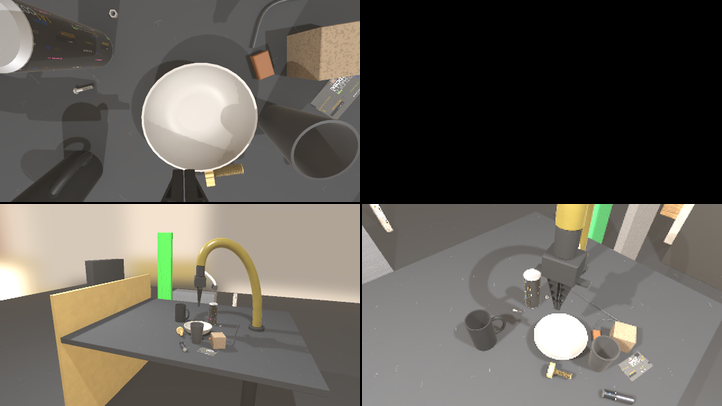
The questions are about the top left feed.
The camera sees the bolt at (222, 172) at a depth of 25 centimeters.
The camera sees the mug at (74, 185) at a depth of 21 centimeters.
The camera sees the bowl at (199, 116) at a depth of 25 centimeters.
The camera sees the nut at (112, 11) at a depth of 22 centimeters.
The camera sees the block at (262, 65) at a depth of 22 centimeters.
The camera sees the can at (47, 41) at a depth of 12 centimeters.
